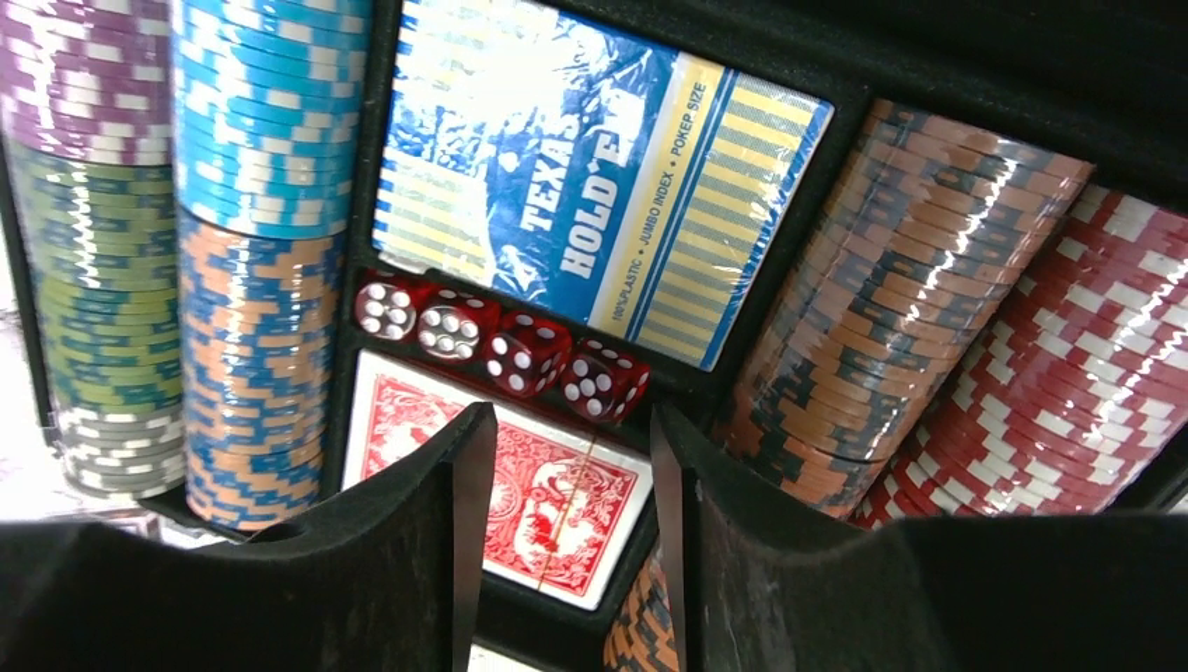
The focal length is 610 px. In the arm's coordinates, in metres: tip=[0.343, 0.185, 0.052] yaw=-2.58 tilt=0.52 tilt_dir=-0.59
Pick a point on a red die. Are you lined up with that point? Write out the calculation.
Red die: pixel (526, 353)
Where the gripper would land: (585, 398)
Error right in the picture ≈ -0.016 m
Error up in the picture ≈ 0.010 m
Picture right, in the arm's axes = (cos(yaw), sin(yaw)) = (cos(-2.58), sin(-2.58)) = (-0.846, -0.533)
Picture up, in the arm's axes = (-sin(yaw), cos(yaw)) = (0.533, -0.846)
Move = error right × picture right + error up × picture up = -0.016 × (-0.846, -0.533) + 0.010 × (0.533, -0.846) = (0.019, 0.000) m
New position = tip + move = (0.343, 0.185) + (0.019, 0.000) = (0.362, 0.185) m
Distance to move = √(0.019² + 0.000²) = 0.019 m
Lined up (within 0.02 m)? 0.019 < 0.02, so yes
